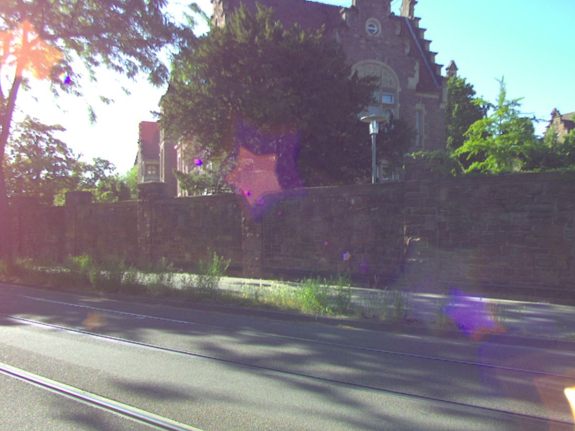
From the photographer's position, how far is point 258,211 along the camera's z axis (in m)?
13.3

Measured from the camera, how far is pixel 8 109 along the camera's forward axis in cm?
1488

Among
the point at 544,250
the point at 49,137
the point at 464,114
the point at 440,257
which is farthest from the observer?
the point at 464,114

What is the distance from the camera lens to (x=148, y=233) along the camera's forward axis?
16.3m

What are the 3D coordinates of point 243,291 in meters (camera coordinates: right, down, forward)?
(-0.89, 1.46, 10.08)

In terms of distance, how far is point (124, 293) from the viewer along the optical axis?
1152cm

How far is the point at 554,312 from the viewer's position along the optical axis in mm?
7914

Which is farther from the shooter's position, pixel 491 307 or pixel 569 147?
pixel 569 147

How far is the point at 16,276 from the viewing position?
14972 millimetres

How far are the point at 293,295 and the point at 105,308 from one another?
3.93 m

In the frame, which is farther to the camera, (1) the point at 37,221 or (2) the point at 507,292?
(1) the point at 37,221

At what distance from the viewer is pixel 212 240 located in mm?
14521

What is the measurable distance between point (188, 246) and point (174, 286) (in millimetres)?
4247

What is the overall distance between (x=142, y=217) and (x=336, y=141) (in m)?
8.94

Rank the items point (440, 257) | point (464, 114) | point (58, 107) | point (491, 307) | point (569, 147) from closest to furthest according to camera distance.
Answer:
1. point (491, 307)
2. point (440, 257)
3. point (58, 107)
4. point (464, 114)
5. point (569, 147)

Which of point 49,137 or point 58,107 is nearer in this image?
point 58,107

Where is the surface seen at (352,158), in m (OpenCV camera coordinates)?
(2.51, -2.14, 19.42)

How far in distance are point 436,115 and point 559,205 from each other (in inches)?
1197

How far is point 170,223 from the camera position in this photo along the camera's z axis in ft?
51.6

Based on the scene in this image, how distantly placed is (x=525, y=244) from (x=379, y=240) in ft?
9.84

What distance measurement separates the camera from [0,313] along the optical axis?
9.68 m

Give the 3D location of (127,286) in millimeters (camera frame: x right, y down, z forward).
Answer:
(-3496, 1508, 11097)

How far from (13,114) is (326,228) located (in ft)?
33.1
